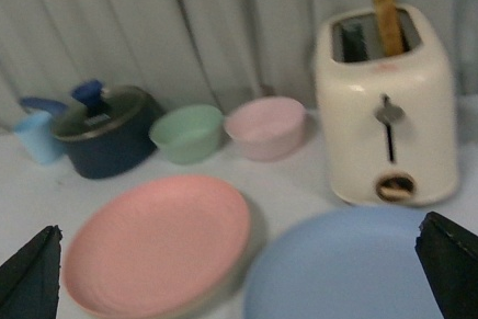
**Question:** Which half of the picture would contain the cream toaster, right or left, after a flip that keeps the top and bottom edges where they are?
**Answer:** left

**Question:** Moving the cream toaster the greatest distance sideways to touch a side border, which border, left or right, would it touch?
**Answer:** left

